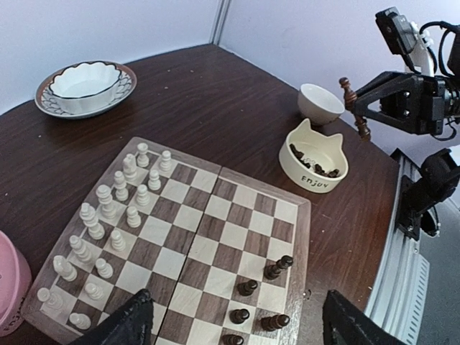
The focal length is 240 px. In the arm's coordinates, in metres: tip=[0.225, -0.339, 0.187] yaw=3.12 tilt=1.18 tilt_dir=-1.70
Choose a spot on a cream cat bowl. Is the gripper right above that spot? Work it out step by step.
Cream cat bowl: at (321, 150)
Going straight down, the gripper lands at: (199, 334)
Offset right in the image ≈ 0.210 m
Offset up in the image ≈ 0.333 m
Image right, in the arm's axes = (cos(yaw), sin(yaw)) = (cos(3.12), sin(3.12)) = (-1.000, 0.022)
Image up, in the arm's axes = (-sin(yaw), cos(yaw)) = (-0.022, -1.000)
Move = offset right * image right + offset up * image up = 0.210 * (-1.000, 0.022) + 0.333 * (-0.022, -1.000) = (-0.217, -0.328) m
New position = tip + move = (0.225, -0.339) + (-0.217, -0.328) = (0.008, -0.667) m
Distance to move = sqrt((-0.217)^2 + (-0.328)^2) = 0.393 m
Lined up (within 0.02 m)? 0.393 >= 0.02, so no
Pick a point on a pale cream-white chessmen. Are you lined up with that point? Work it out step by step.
Pale cream-white chessmen: at (88, 215)
Going straight down, the gripper lands at: (199, 334)
Offset right in the image ≈ -0.121 m
Offset up in the image ≈ 0.084 m
Image right, in the arm's axes = (cos(yaw), sin(yaw)) = (cos(3.12), sin(3.12)) = (-1.000, 0.022)
Image up, in the arm's axes = (-sin(yaw), cos(yaw)) = (-0.022, -1.000)
Move = offset right * image right + offset up * image up = -0.121 * (-1.000, 0.022) + 0.084 * (-0.022, -1.000) = (0.119, -0.087) m
New position = tip + move = (0.225, -0.339) + (0.119, -0.087) = (0.344, -0.426) m
Distance to move = sqrt(0.119^2 + (-0.087)^2) = 0.147 m
Lined up (within 0.02 m)? 0.147 >= 0.02, so no
